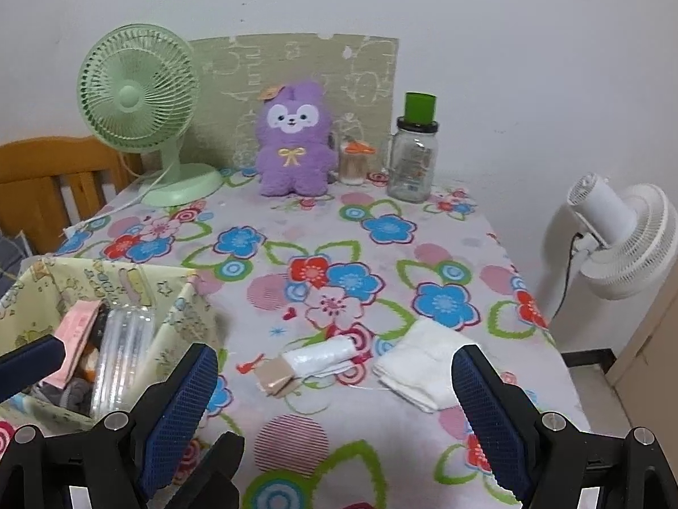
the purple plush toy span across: 0.128 m
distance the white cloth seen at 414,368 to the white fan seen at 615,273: 0.588 m
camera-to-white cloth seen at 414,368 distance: 0.286 m
